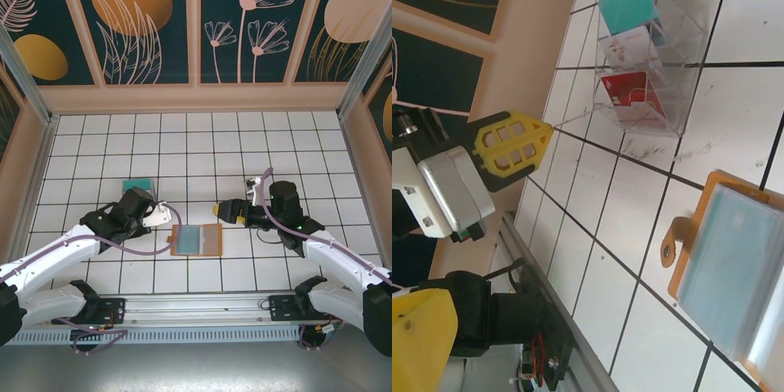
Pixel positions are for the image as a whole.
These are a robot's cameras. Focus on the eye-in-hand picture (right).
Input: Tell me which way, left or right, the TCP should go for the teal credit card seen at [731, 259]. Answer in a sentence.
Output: To line up with the teal credit card seen at [731, 259], the gripper must shift right.
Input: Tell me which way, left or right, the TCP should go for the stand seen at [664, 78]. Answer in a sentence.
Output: To line up with the stand seen at [664, 78], the gripper must shift right.
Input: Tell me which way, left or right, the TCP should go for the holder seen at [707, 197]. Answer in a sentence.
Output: To line up with the holder seen at [707, 197], the gripper must shift right.
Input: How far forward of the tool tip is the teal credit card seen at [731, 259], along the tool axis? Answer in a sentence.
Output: Projected onto the approach axis, the distance from the fingertips to the teal credit card seen at [731, 259] comes to 12.1 centimetres.
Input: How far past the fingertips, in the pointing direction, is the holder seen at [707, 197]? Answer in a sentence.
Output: The forward offset of the holder seen at [707, 197] from the gripper's fingertips along the gripper's pointing direction is 17.5 centimetres.
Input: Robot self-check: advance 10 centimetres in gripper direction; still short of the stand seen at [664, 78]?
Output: yes
